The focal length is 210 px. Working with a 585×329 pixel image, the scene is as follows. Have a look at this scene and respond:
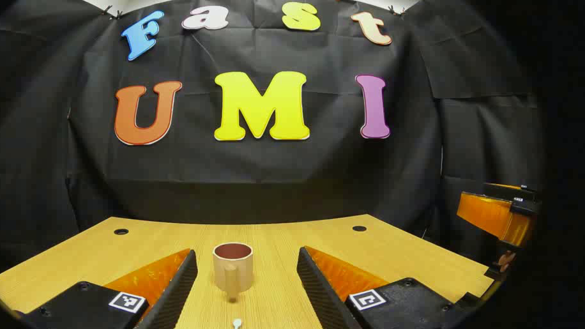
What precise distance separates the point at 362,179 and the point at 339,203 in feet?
0.470

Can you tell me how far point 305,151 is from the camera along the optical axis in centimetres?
73.3

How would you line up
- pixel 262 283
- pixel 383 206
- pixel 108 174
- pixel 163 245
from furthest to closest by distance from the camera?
pixel 383 206, pixel 108 174, pixel 163 245, pixel 262 283

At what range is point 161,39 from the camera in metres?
0.624

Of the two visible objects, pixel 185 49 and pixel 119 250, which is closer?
pixel 119 250

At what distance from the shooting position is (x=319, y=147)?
74.1cm

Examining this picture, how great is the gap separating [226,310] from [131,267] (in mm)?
245

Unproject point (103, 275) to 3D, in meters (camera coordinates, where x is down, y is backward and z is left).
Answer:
(0.264, -0.217, 0.364)

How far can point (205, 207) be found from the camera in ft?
2.174

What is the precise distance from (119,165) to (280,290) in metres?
0.745

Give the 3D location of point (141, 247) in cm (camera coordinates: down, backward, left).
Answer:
(25.1, -38.0, 37.8)

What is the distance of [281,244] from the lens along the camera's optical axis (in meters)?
0.515

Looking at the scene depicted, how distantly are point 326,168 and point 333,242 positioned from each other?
1.032ft

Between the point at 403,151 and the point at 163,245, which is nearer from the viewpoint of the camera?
the point at 163,245

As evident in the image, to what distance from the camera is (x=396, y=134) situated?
0.812 meters

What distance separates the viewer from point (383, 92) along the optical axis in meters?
0.790

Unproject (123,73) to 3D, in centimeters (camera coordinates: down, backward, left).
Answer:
(-47.7, -58.6, 71.6)

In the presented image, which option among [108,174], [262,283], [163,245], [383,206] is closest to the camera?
[262,283]

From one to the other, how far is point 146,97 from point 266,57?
1.715 feet

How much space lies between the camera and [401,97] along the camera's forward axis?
812 millimetres

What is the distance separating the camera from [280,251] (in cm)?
47.3

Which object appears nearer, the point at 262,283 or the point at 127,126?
the point at 262,283

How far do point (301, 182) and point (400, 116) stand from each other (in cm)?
56.9
